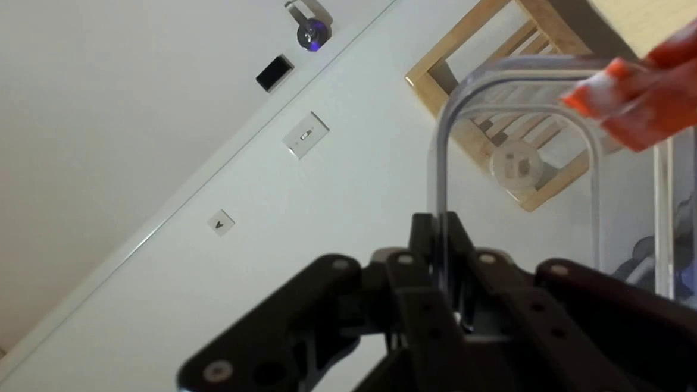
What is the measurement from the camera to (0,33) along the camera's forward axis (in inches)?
53.82

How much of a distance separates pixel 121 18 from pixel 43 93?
0.352 meters

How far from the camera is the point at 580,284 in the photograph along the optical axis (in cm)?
11.3

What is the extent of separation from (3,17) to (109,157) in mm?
514

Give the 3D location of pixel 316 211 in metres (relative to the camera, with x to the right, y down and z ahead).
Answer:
(-0.100, 0.048, 1.358)

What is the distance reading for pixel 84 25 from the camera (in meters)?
1.344

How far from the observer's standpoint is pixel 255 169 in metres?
1.357

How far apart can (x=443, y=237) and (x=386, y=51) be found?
119.3 cm

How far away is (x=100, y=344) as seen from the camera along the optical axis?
1.517m

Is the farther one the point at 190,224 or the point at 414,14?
the point at 190,224

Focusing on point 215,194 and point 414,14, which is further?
point 215,194

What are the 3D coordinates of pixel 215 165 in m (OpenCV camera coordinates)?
(-0.415, -0.094, 1.368)

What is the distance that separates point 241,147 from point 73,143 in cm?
55.3

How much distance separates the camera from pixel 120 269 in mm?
1463

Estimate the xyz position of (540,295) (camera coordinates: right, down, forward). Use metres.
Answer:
(0.045, 0.023, 0.102)

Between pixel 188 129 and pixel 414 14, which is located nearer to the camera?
pixel 414 14

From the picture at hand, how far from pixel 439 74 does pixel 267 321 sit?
1.189 meters

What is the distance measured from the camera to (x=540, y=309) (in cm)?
9.7

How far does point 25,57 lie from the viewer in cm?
137.5

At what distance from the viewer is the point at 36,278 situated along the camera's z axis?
59.11 inches

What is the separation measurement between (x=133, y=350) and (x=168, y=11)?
1.122 metres
